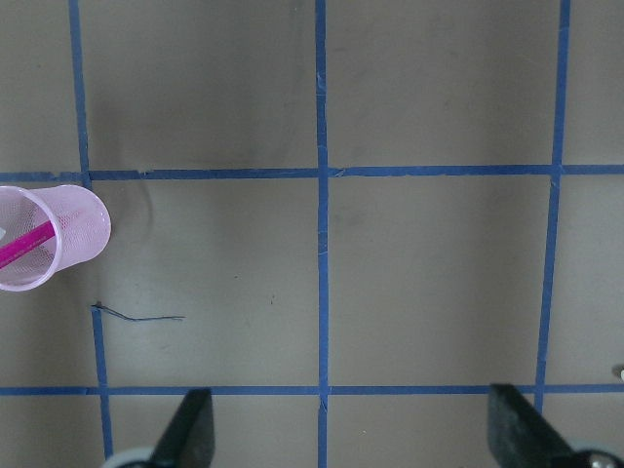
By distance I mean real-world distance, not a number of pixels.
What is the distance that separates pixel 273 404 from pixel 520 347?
277mm

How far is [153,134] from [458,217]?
0.33 meters

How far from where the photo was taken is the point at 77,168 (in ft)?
1.54

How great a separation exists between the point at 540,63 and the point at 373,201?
21.1 centimetres

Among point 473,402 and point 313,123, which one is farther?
point 473,402

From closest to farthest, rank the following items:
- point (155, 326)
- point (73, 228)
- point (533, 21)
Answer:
1. point (73, 228)
2. point (533, 21)
3. point (155, 326)

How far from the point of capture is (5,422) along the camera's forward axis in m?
0.52

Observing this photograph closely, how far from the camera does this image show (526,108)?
0.45 metres

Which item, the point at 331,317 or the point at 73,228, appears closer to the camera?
the point at 73,228

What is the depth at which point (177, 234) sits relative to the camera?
0.48 meters

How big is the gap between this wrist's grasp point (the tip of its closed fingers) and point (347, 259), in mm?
321

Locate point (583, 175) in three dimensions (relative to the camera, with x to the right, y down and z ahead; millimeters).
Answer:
(274, -59, 461)

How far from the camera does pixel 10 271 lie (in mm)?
410

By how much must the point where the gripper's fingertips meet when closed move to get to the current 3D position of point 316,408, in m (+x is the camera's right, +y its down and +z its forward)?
(-0.009, 0.136, 0.345)

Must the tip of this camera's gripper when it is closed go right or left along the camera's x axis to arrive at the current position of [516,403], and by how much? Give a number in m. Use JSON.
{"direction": "right", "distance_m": 0.046}

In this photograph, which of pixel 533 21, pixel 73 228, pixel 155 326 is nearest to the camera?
pixel 73 228

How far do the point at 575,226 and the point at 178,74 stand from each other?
434mm

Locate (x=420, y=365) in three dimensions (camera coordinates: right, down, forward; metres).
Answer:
(0.116, 0.143, 0.496)

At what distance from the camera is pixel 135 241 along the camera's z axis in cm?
48.0

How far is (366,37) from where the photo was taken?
0.44 m

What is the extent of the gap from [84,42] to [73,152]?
0.11 metres

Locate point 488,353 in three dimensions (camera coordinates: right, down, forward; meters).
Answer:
(0.190, 0.130, 0.492)

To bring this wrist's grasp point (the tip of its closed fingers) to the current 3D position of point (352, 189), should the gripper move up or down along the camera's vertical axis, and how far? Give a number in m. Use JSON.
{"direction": "up", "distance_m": 0.103}

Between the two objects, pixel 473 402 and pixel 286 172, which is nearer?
pixel 286 172

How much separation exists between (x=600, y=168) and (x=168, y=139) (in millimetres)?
440

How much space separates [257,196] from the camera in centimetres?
47.0

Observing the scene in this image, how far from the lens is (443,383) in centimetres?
49.9
